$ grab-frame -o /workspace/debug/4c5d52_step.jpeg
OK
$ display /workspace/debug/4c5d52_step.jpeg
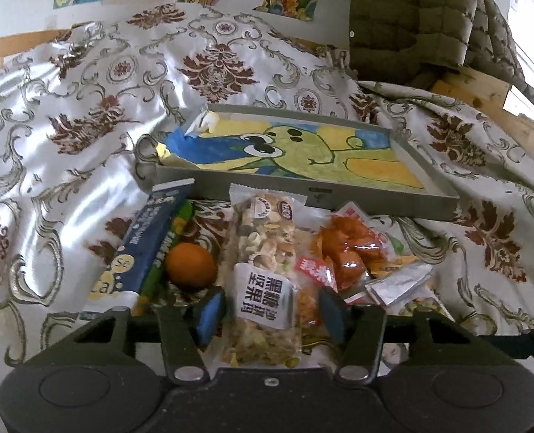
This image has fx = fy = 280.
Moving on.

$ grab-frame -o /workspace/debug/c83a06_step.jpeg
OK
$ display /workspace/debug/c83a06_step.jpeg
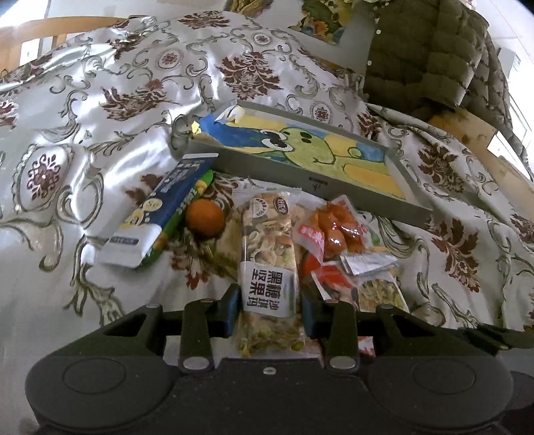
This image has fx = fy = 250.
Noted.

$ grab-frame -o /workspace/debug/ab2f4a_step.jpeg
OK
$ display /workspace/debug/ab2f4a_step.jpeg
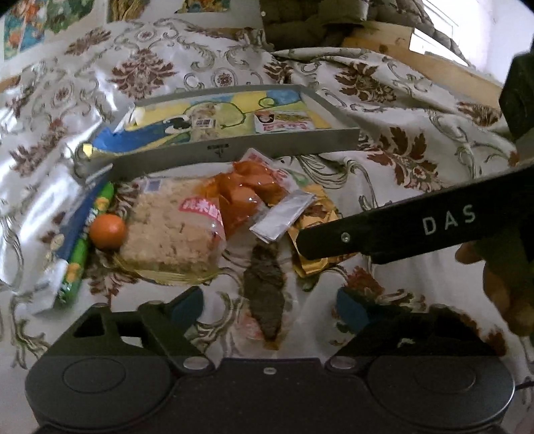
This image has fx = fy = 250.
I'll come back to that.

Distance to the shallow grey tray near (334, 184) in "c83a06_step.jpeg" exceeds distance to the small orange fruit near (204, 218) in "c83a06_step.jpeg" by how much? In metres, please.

0.090

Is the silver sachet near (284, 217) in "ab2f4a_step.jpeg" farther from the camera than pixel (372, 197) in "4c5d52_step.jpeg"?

no

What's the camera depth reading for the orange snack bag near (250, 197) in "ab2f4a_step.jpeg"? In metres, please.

0.209

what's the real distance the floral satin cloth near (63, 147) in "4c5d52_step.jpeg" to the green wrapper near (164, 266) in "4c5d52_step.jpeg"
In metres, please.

0.259

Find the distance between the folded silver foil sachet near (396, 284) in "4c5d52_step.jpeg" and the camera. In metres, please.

0.198

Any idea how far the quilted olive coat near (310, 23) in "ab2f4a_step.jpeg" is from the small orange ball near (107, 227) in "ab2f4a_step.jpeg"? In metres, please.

0.776

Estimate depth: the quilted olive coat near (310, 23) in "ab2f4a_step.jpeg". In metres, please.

0.589

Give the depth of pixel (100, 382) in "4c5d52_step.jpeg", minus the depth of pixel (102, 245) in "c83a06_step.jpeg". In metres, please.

-0.108

